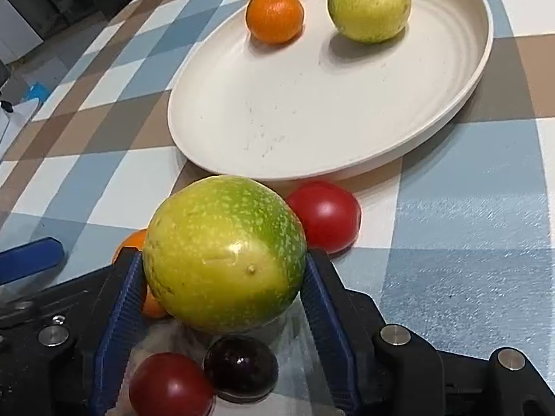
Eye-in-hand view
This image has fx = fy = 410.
**Question:** Please work out how wide the large green-yellow fruit at 223,251 is.
**Answer:** 0.05 m or so.

**Question:** How much distance separates the camera from the cream plate?
**Answer:** The cream plate sits about 0.22 m away.

**Question:** So how far away from us is the green fruit at 370,0 in this picture?
**Answer:** Roughly 0.20 m.

**Question:** Check which of the large green-yellow fruit at 223,251 and the red fruit at 329,213 is farther from the camera.
**Answer:** The red fruit sits farther back.

